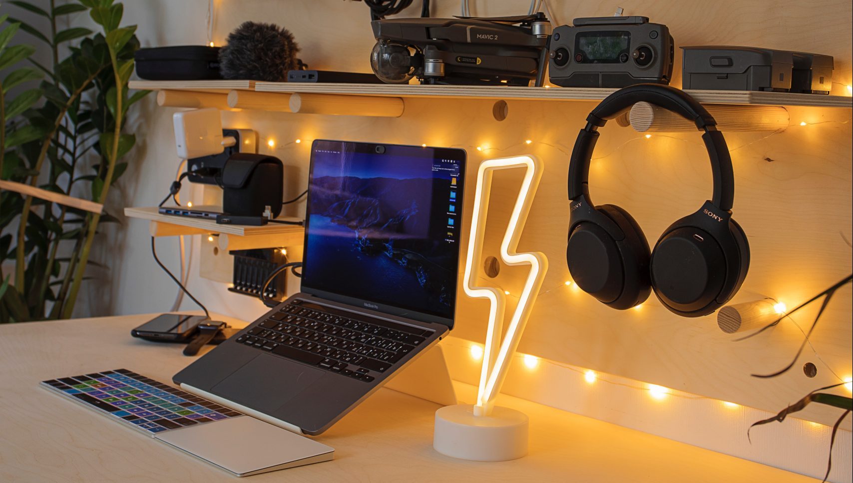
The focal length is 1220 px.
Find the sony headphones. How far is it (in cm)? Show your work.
Pixel: (680, 249)
Opposite edges: (622, 89), (678, 314)
Apparent size = sqrt((678 - 622)^2 + (314 - 89)^2) = 232 px
Actual size ≈ 19.2 cm
Distance = focal length * actual size / apparent size = 1220 * 19.2 / 232 = 101.0 cm
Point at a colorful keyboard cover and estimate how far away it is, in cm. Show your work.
Pixel: (138, 401)
Opposite edges: (43, 381), (240, 415)
Apparent size = sqrt((240 - 43)^2 + (415 - 381)^2) = 200 px
Actual size ≈ 19.7 cm
Distance = focal length * actual size / apparent size = 1220 * 19.7 / 200 = 120.2 cm
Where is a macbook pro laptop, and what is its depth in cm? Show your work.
Pixel: (350, 288)
Opposite edges: (260, 416), (444, 148)
Apparent size = sqrt((444 - 260)^2 + (416 - 148)^2) = 325 px
Actual size ≈ 33.9 cm
Distance = focal length * actual size / apparent size = 1220 * 33.9 / 325 = 127.3 cm
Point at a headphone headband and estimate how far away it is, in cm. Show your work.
Pixel: (669, 104)
Opposite edges: (581, 130), (727, 147)
Apparent size = sqrt((727 - 581)^2 + (147 - 130)^2) = 147 px
Actual size ≈ 12.2 cm
Distance = focal length * actual size / apparent size = 1220 * 12.2 / 147 = 101.3 cm
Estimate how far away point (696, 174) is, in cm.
114.4
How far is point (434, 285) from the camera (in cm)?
125.2
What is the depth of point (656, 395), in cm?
119.5
